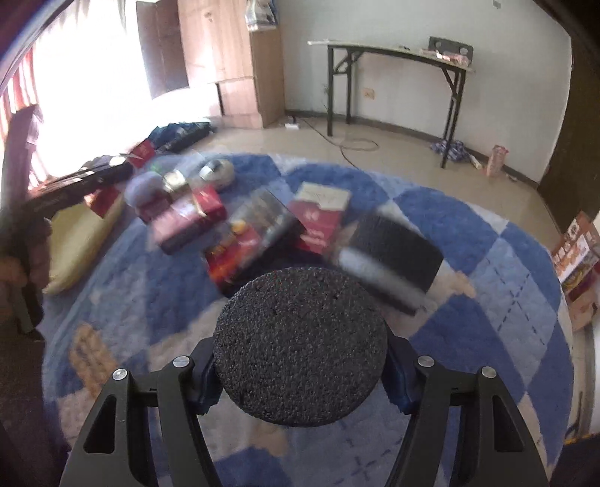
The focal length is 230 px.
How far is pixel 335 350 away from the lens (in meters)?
0.074

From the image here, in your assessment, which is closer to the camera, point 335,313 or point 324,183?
point 335,313

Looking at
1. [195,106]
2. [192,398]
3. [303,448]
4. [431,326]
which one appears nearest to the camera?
[192,398]

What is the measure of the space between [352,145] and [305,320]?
150.0 cm

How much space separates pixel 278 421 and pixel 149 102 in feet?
7.894

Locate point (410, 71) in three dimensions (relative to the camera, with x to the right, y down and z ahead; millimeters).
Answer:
(734, -1289, 1114)

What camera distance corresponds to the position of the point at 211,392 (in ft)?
0.224

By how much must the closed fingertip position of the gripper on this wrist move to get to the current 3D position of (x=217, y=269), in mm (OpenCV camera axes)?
(-76, -24, 57)

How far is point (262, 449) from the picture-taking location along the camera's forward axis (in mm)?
121

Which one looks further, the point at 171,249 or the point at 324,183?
the point at 324,183

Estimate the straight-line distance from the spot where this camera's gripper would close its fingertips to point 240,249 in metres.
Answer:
0.089

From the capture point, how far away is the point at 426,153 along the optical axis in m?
1.320

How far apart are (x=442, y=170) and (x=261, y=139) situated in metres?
1.233

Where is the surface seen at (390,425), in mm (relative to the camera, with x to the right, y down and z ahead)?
(61, 124, 125)

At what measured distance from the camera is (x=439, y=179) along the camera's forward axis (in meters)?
1.138

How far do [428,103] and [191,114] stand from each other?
195.5 centimetres

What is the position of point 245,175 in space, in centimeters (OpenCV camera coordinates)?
(-8.7, -11.3, 31.0)

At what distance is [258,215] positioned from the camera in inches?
7.60

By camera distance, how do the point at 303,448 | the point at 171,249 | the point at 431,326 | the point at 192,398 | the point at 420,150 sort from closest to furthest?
the point at 192,398 → the point at 303,448 → the point at 431,326 → the point at 171,249 → the point at 420,150

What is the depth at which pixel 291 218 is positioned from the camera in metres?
0.180

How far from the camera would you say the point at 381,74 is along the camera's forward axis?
1.231 meters

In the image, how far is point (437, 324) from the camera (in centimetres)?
16.4

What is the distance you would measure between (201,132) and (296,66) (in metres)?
0.935

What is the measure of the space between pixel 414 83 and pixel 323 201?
1679 mm

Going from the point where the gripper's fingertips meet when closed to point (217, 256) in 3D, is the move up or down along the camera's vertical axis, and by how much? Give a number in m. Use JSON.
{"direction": "up", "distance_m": 0.034}

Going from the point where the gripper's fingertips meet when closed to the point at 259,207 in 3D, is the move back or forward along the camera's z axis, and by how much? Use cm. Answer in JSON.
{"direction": "forward", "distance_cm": 6.7}

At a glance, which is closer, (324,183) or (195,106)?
(324,183)
